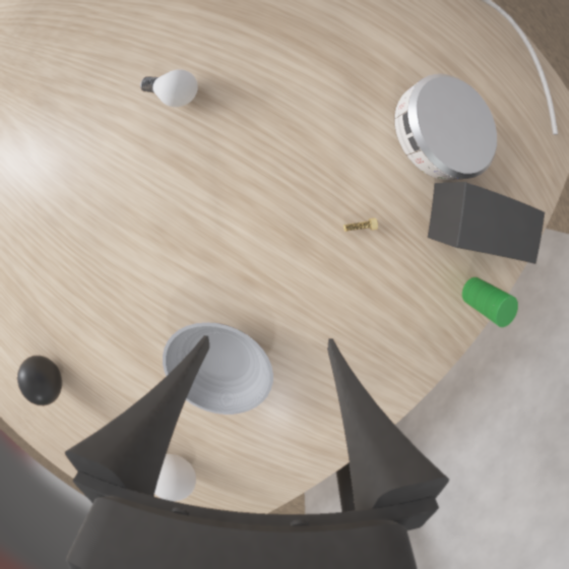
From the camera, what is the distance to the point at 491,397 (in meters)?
0.42

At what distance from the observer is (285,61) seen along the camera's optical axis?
16.2 centimetres

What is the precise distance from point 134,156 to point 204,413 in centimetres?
26.5

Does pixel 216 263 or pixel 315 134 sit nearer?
pixel 315 134

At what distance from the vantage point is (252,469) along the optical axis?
0.986ft

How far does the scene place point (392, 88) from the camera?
0.17m

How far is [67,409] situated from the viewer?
285 millimetres

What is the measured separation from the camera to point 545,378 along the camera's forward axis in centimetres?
32.3

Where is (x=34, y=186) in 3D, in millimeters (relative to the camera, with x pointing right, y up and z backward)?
(-271, 106, -188)

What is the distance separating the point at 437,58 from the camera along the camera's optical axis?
0.15 meters

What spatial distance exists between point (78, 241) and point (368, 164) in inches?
10.69

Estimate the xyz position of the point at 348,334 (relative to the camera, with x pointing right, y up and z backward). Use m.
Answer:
(0.057, -0.045, -0.233)

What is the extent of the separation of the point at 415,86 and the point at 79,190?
0.30m

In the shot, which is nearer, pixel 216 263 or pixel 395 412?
pixel 216 263

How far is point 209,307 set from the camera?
8.91 inches

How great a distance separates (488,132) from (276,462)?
1.354ft

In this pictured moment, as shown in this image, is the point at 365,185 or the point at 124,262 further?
the point at 124,262
